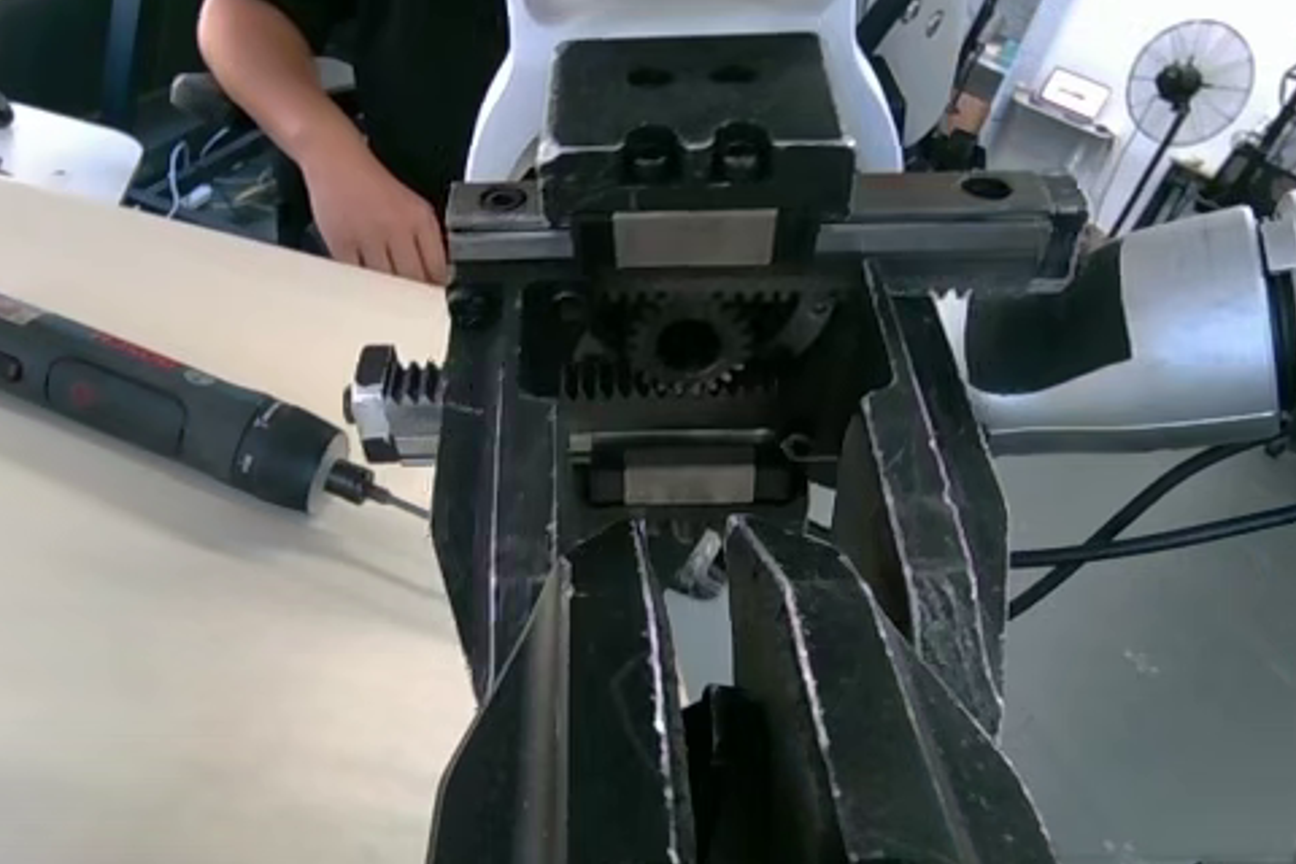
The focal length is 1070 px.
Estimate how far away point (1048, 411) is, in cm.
29.2
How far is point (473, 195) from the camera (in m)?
0.13
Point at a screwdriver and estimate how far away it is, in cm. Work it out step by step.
Location: (112, 384)
Edge pixels: (159, 451), (193, 368)
Span in the image = √((193 - 159)² + (451 - 368)²) = 90 px
Real span ≈ 3.4 cm
Distance = focal length × real span / span in the image = 1070 × 3.4 / 90 = 40.4 cm
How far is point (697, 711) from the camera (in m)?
0.08
